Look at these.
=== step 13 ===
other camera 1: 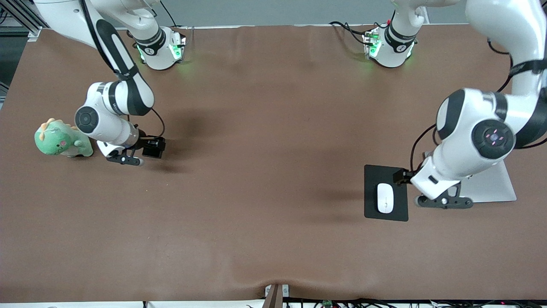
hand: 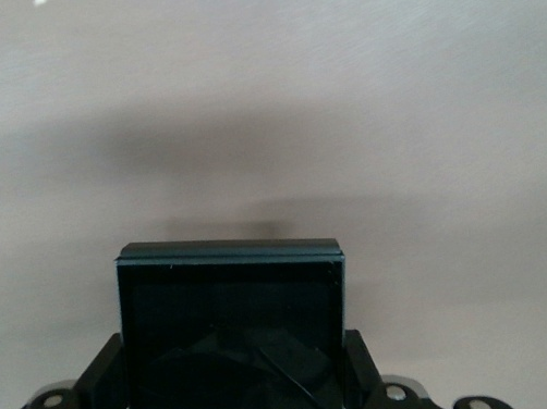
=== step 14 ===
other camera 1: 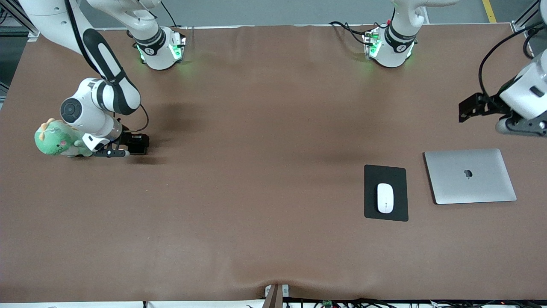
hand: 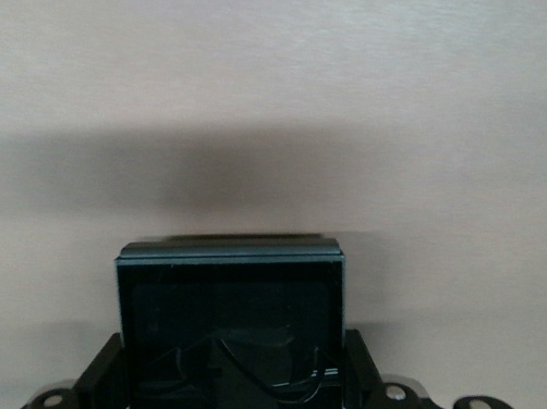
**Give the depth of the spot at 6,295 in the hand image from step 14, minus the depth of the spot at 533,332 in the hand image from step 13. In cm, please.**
-4.9 cm

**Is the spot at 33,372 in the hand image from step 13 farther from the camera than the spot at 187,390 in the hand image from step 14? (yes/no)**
Yes

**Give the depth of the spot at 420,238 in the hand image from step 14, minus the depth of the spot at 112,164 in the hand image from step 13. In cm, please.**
-3.6 cm

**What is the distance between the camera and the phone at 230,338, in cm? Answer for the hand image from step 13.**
Approximately 12.9 cm

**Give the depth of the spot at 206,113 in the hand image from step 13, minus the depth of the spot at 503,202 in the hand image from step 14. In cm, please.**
3.2 cm

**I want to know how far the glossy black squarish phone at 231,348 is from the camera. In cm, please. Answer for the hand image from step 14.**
Approximately 13.0 cm

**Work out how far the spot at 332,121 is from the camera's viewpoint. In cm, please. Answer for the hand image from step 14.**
Approximately 13.6 cm

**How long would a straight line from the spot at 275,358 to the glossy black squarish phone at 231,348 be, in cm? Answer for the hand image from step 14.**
Approximately 1.4 cm

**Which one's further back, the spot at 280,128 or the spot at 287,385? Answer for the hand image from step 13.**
The spot at 280,128

